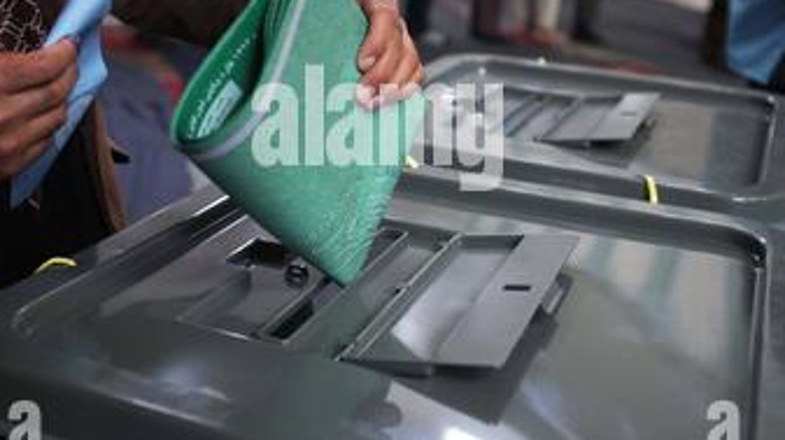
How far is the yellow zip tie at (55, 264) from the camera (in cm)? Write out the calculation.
Edge pixels: (34, 270), (76, 262)
Physical span ≈ 3.0 cm
Apparent span = sqrt((76 - 34)^2 + (270 - 262)^2) = 43 px
Focal length ≈ 940 px
Distance = focal length * physical span / apparent span = 940 * 3.0 / 43 = 65.6 cm
